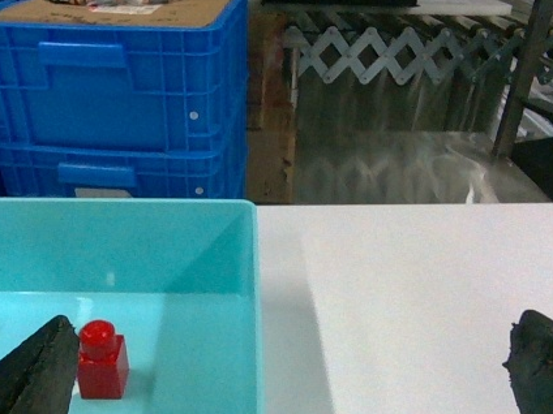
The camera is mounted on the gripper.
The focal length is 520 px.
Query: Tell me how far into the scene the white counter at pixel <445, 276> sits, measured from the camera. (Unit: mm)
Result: 547 millimetres
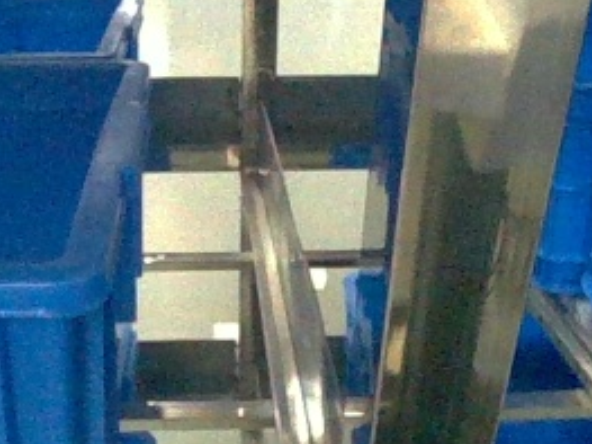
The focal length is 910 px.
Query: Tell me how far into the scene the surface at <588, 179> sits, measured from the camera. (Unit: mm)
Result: 631 millimetres
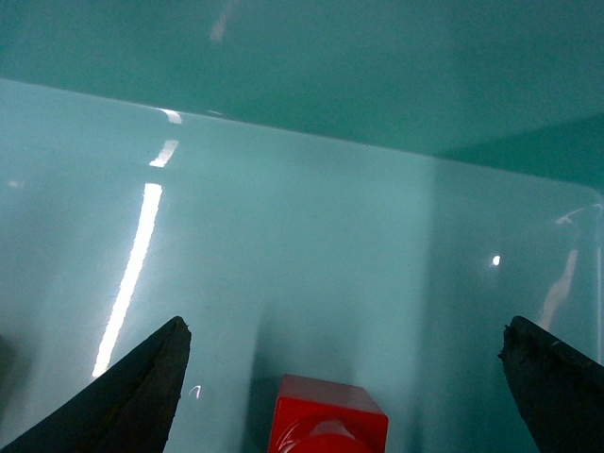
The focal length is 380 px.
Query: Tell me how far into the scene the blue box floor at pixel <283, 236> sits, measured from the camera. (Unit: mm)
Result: 146 millimetres
